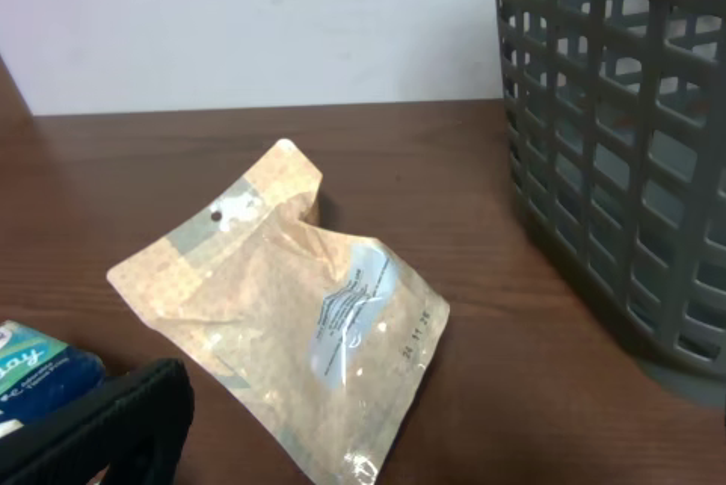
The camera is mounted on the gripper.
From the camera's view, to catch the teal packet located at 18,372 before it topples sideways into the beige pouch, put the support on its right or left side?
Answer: Right.
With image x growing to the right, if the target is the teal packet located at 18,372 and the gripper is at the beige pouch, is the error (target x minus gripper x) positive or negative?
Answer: Negative.
